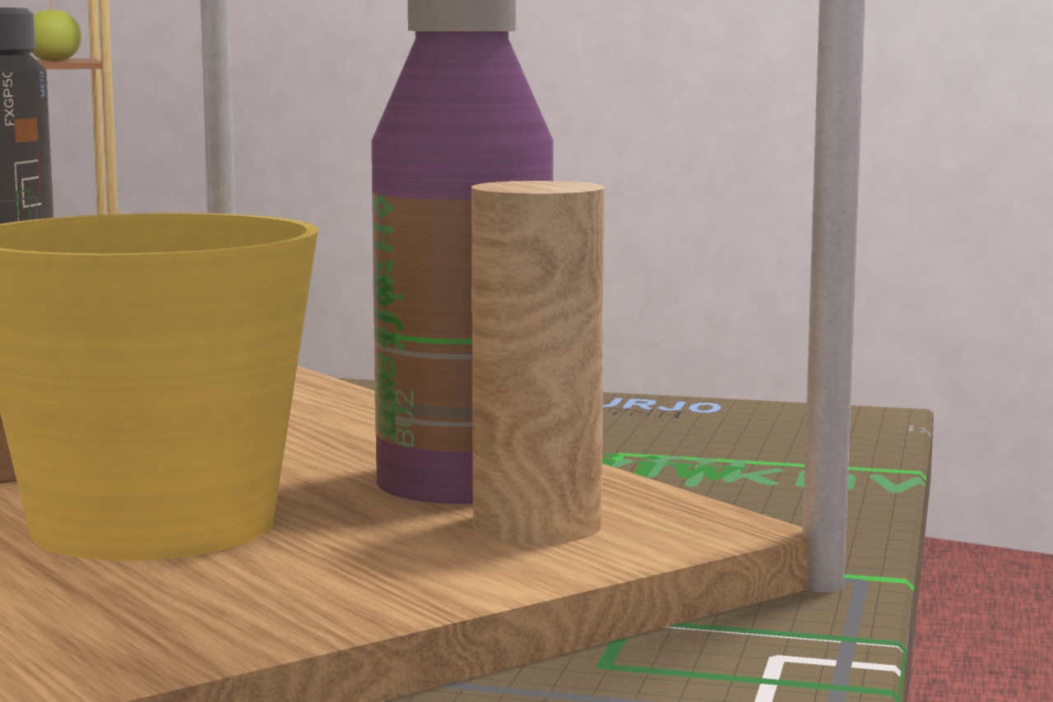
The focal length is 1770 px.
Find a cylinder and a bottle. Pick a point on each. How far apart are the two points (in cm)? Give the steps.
Cylinder: pixel (537, 359), depth ≈ 44.4 cm
Bottle: pixel (424, 233), depth ≈ 47.8 cm
Difference in the image plane ≈ 4.6 cm
Depth difference = 47.8 − 44.4 = 3.4 cm
Distance = √(difference in the image plane² + depth difference²) = √(4.6² + 3.4²) = 5.7 cm
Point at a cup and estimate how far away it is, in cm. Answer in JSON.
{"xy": [150, 376], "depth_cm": 42.3}
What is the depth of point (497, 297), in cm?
44.5
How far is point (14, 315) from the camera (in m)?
0.424
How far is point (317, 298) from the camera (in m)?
3.189
